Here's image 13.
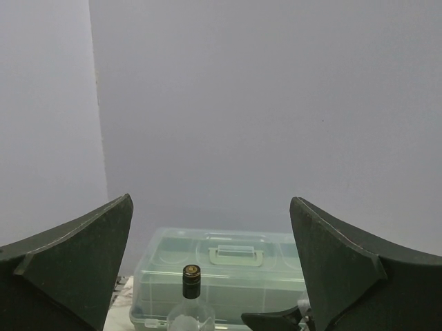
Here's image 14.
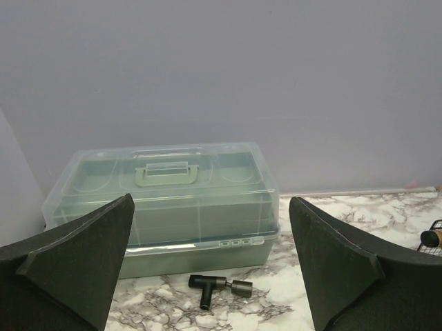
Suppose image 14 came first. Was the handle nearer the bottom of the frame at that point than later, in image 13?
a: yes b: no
b
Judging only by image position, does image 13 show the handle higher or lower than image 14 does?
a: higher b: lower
b
